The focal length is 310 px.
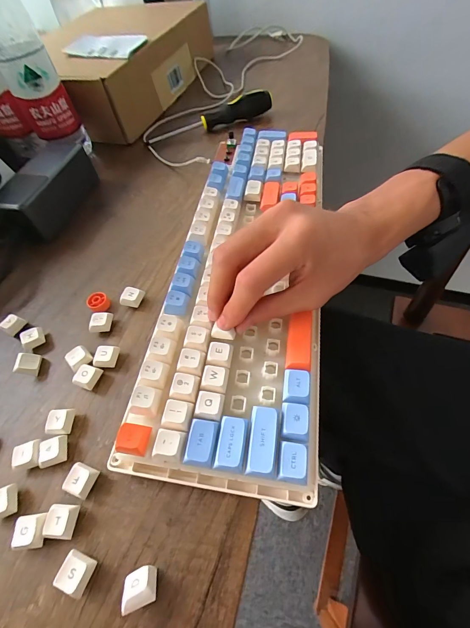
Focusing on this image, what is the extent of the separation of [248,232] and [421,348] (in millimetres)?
262

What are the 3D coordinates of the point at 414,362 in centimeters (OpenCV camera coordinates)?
(20.0, 5.4, 34.8)

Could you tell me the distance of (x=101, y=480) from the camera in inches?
8.34

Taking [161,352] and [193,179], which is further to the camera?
[193,179]

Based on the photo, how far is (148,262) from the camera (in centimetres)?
33.1

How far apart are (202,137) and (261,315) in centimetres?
37.2

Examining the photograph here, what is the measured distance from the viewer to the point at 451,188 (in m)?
0.240

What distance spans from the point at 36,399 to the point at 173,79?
0.564 meters

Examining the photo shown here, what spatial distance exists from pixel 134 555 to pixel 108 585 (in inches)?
0.73

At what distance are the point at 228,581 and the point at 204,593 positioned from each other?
0.015 meters

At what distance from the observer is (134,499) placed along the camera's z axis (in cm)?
20.5

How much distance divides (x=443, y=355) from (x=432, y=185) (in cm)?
19.0

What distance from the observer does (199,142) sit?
466mm

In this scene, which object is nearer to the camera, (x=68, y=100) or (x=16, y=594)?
(x=16, y=594)

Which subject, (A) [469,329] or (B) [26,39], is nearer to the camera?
(B) [26,39]

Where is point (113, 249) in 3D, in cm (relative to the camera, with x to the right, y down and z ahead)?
(-13.5, -7.2, 34.9)

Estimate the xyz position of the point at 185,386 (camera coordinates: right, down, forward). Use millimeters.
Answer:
(-33, 48, 209)

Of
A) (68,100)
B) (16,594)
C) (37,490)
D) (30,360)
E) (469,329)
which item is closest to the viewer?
(16,594)

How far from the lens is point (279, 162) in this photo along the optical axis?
1.173 ft

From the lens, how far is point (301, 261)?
195 mm

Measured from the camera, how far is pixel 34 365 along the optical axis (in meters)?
0.262

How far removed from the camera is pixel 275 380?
0.743 ft

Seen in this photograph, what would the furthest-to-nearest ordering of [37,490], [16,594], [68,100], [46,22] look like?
[46,22] → [68,100] → [37,490] → [16,594]
